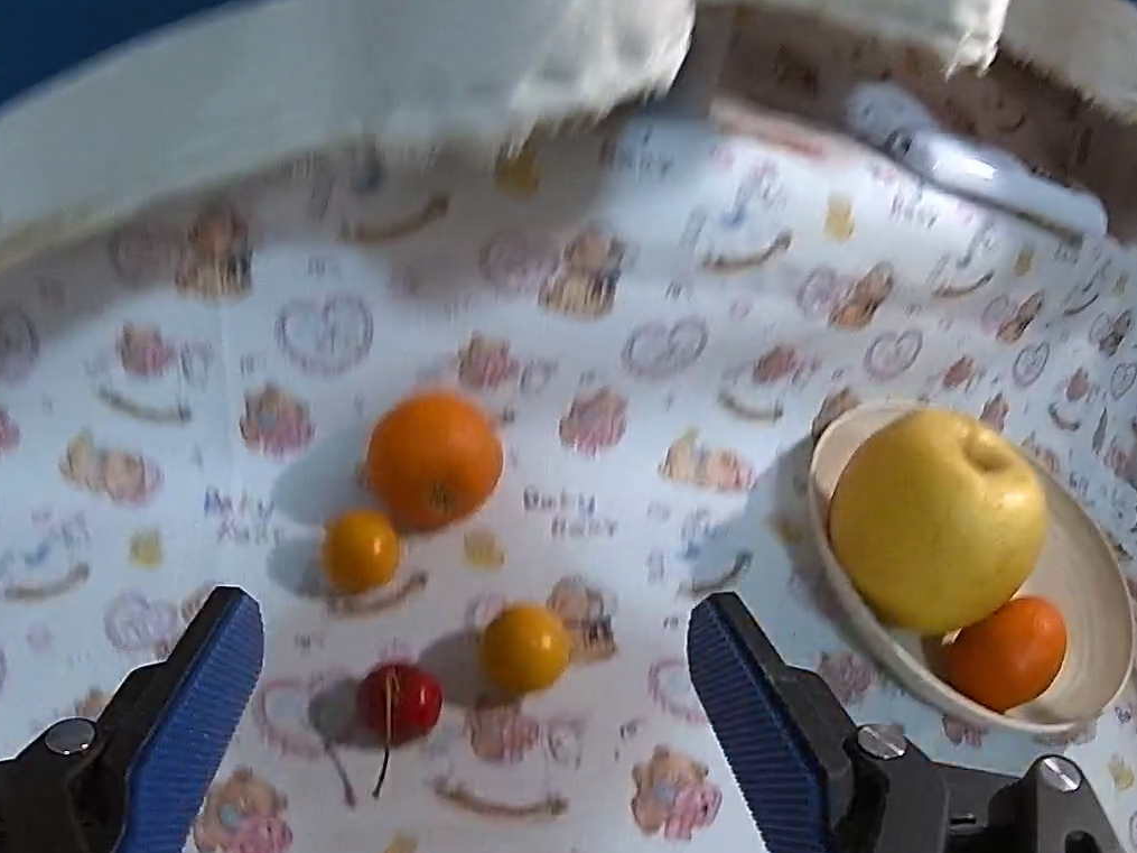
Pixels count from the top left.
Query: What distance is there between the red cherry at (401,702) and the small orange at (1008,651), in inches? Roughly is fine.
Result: 8 in
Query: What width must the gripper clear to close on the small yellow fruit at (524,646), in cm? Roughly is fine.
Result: 3 cm
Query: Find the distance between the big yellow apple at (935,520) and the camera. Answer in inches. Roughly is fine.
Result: 7 in
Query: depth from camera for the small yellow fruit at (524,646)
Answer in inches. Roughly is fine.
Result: 8 in
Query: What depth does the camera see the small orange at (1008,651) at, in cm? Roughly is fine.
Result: 18 cm
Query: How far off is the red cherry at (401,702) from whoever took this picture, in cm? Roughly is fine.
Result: 19 cm
